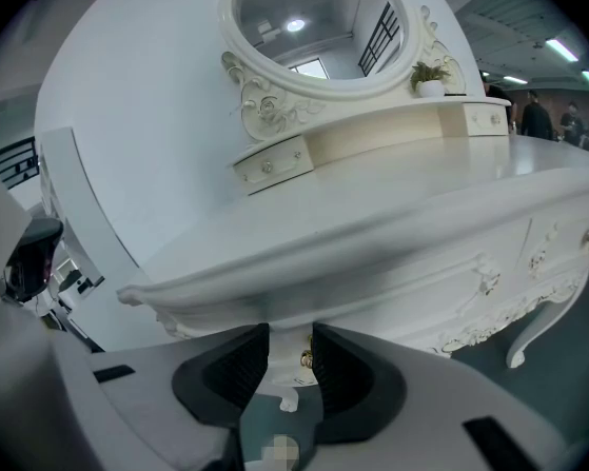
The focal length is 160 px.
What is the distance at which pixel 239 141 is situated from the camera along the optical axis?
0.439m

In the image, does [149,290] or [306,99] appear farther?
[306,99]

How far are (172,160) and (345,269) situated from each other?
2.313 feet

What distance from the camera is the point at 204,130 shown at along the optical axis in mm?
427

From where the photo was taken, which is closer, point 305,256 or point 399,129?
point 305,256

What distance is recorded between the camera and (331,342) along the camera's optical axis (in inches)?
2.99

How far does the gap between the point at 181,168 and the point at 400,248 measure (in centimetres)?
68.8

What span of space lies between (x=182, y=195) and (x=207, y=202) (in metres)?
0.119

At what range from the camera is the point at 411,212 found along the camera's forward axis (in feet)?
0.202

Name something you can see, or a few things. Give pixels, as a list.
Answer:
- oval mirror (317, 13)
- small potted plant (432, 78)
- small gold knob (303, 359)
- curved leg (529, 334)

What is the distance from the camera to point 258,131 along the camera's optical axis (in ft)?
1.268

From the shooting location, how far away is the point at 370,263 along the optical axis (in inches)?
2.70

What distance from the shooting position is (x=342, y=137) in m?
0.339

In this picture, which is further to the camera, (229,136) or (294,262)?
(229,136)

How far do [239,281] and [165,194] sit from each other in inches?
28.78

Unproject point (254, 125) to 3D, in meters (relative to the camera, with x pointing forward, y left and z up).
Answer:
(0.381, 0.108, 0.300)

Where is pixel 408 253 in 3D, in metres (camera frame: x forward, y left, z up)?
(0.064, -0.052, -0.008)

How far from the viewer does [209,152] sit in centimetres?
46.3
